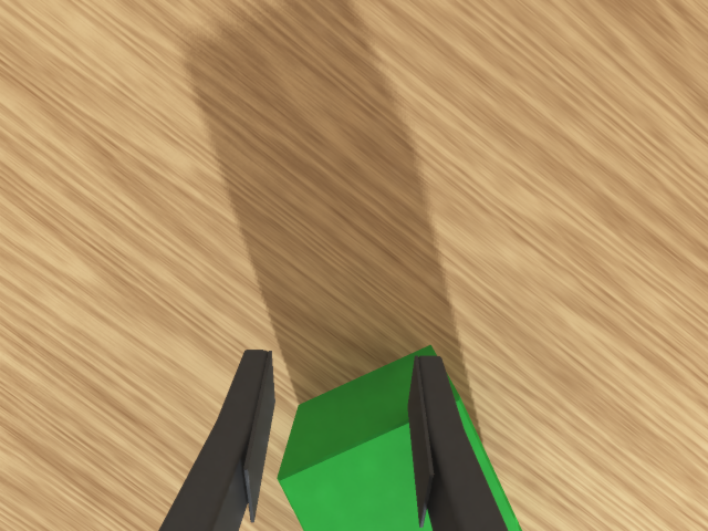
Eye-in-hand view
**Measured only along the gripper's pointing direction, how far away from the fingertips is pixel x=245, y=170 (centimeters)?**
8.1 cm

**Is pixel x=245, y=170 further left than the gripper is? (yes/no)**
yes

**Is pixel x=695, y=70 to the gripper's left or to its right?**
right

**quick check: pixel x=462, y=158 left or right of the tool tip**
right

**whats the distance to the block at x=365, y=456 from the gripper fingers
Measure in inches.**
1.0 in

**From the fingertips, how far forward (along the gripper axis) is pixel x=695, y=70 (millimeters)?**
98 mm

